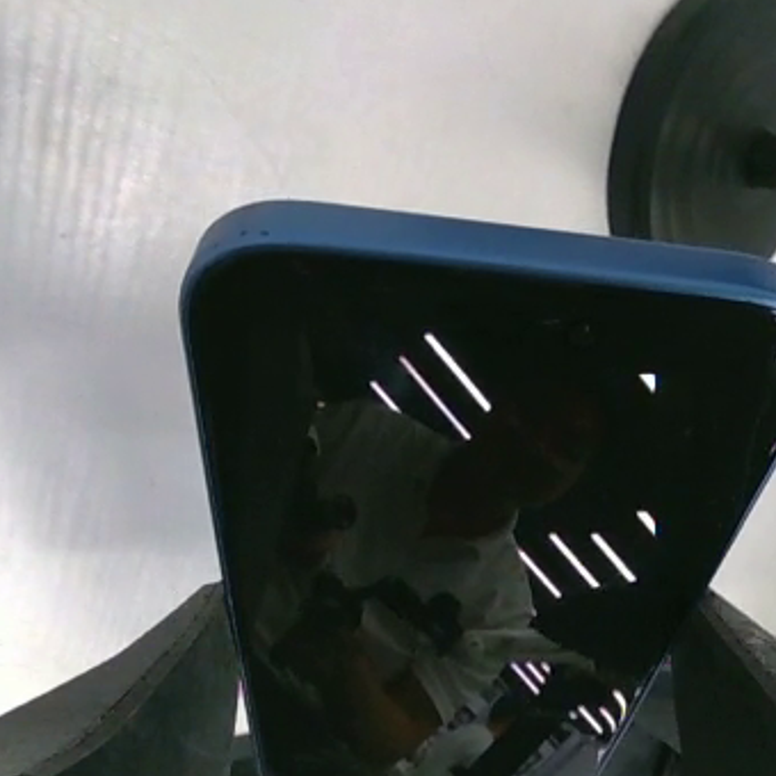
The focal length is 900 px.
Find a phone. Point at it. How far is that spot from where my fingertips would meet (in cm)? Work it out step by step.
Where the fingertips would meet: pixel (465, 601), depth: about 14.9 cm
Phone: pixel (494, 443), depth: about 11.1 cm
Forward = object depth - fingertip depth = 11.1 - 14.9 = -3.8 cm
Right of the fingertips: about 0.4 cm
Down from the fingertips: about -2.4 cm
Total distance = sqrt(forward^2 + right^2 + down^2) = sqrt((-3.8)^2 + 0.4^2 + (-2.4)^2) = 4.5 cm
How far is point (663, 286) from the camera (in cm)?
9.2
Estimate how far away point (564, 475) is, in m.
0.115
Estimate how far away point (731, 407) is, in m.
0.103
